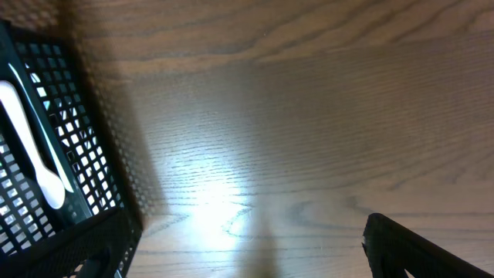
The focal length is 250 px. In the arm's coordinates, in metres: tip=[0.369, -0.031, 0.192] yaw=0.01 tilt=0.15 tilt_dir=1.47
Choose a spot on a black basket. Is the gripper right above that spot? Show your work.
Black basket: pixel (38, 68)
Where the gripper would land: (243, 119)
Error right in the image ≈ -0.179 m
Error up in the image ≈ 0.058 m
Image right, in the arm's axes = (cos(yaw), sin(yaw)) = (cos(0.01), sin(0.01)) = (1.000, 0.010)
Image up, in the arm's axes = (-sin(yaw), cos(yaw)) = (-0.010, 1.000)
Move = error right · image right + error up · image up = -0.179 · (1.000, 0.010) + 0.058 · (-0.010, 1.000) = (-0.180, 0.056) m
Target = tip + move = (0.369, -0.031) + (-0.180, 0.056) = (0.189, 0.025) m
Length of the move = √((-0.180)² + 0.056²) = 0.189 m
Lined up (within 0.02 m)? 0.189 ≥ 0.02, so no
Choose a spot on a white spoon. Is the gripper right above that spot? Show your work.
White spoon: pixel (50, 184)
Where the gripper would land: (243, 119)
Error right in the image ≈ -0.238 m
Error up in the image ≈ -0.080 m
Image right, in the arm's axes = (cos(yaw), sin(yaw)) = (cos(0.01), sin(0.01)) = (1.000, 0.010)
Image up, in the arm's axes = (-sin(yaw), cos(yaw)) = (-0.010, 1.000)
Move = error right · image right + error up · image up = -0.238 · (1.000, 0.010) + (-0.080) · (-0.010, 1.000) = (-0.237, -0.082) m
Target = tip + move = (0.369, -0.031) + (-0.237, -0.082) = (0.132, -0.113) m
Length of the move = √((-0.237)² + (-0.082)²) = 0.251 m
Lined up (within 0.02 m)? 0.251 ≥ 0.02, so no
